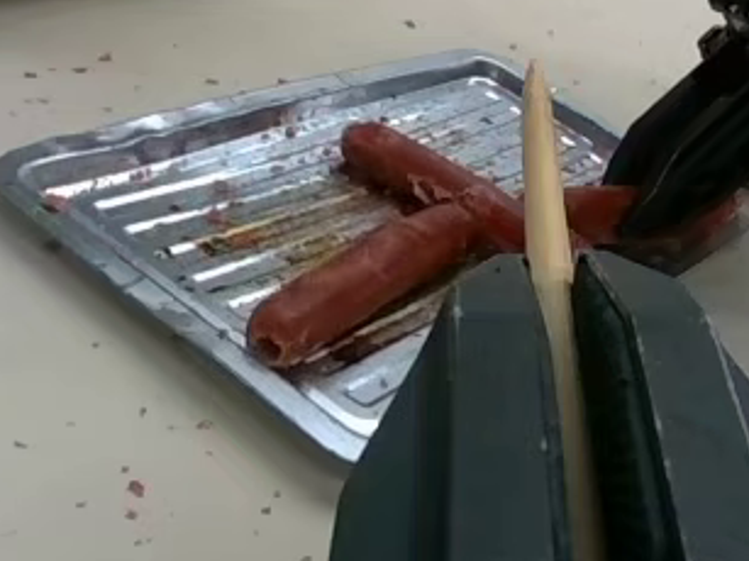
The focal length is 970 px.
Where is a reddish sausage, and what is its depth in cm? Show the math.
Pixel: (406, 250)
Opposite edges: (342, 252), (379, 312)
Apparent span = √((379 − 342)² + (312 − 252)²) = 70 px
Real span ≈ 1.8 cm
Depth = focal length × real span ÷ apparent span = 970 × 1.8 ÷ 70 = 24.9 cm
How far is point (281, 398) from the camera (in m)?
0.209
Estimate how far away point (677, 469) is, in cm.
6.4
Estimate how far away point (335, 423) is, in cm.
20.8
